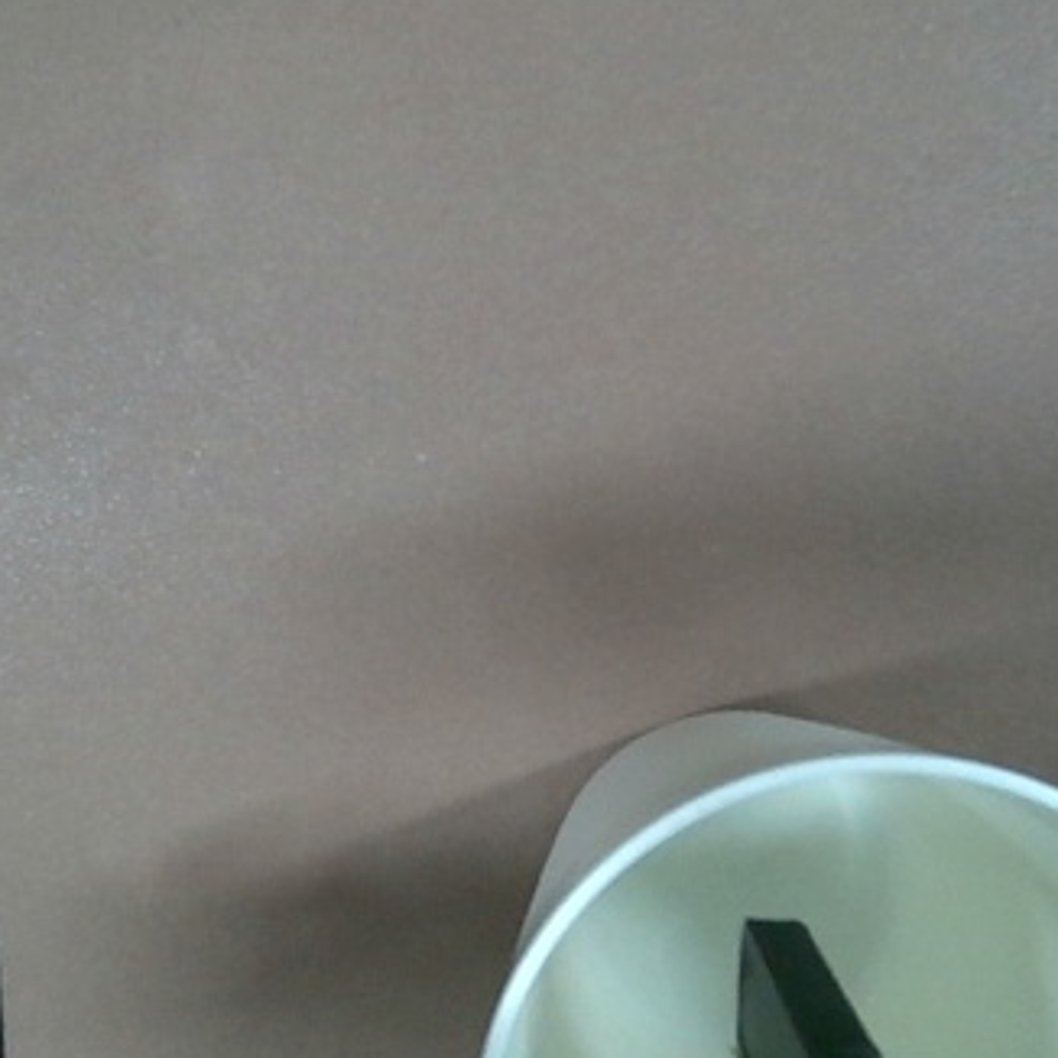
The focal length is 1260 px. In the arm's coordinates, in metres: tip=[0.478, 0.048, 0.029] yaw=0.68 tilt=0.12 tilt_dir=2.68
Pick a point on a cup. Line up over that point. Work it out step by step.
Cup: pixel (1017, 946)
Spot straight below the gripper: (396, 909)
Error right in the image: about 0.090 m
Error up in the image: about -0.001 m
Image right, in the arm's axes = (cos(yaw), sin(yaw)) = (cos(0.68), sin(0.68)) = (0.778, 0.629)
Image up, in the arm's axes = (-sin(yaw), cos(yaw)) = (-0.629, 0.778)
Move = error right * image right + error up * image up = 0.090 * (0.778, 0.629) + (-0.001) * (-0.629, 0.778) = (0.071, 0.056) m
Goal = tip + move = (0.478, 0.048) + (0.071, 0.056) = (0.549, 0.104) m
Distance to move = sqrt(0.071^2 + 0.056^2) = 0.090 m
Lined up already (within 0.02 m)? 0.090 >= 0.02, so no
